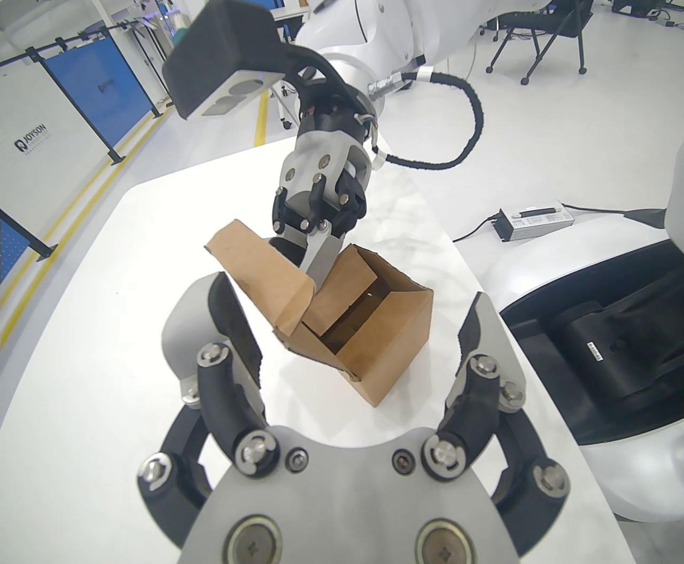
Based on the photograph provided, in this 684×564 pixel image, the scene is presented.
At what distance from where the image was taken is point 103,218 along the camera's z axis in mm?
1946

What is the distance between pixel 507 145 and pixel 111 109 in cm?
397.7

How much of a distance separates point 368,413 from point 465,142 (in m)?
1.87

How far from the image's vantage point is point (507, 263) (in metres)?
0.60

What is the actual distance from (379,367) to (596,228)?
2.396 feet

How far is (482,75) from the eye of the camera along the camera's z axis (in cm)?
227.3

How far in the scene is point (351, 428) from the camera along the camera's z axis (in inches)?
8.14

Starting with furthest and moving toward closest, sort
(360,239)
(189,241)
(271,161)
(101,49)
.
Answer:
1. (101,49)
2. (271,161)
3. (189,241)
4. (360,239)

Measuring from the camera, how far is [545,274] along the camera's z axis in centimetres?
53.9

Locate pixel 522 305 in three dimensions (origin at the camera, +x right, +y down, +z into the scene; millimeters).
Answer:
(377, 49, 546)

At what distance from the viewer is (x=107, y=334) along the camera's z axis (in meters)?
0.32

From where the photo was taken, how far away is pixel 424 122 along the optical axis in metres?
1.89

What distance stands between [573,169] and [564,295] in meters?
1.21

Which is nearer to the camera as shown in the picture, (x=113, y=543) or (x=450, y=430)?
(x=450, y=430)

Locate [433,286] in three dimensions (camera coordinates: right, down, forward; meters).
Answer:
(0.091, 0.004, 0.274)

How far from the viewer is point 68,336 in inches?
12.96

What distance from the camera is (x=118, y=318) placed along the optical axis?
0.33 meters

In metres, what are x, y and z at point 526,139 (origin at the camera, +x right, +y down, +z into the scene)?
(1.099, -0.891, 1.520)

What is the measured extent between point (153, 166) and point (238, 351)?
3179 mm

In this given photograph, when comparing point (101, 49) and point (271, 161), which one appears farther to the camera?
point (101, 49)

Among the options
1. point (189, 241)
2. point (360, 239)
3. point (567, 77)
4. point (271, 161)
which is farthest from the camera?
point (567, 77)

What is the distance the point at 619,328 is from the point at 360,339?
2.133 feet

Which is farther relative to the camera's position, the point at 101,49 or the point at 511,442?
the point at 101,49
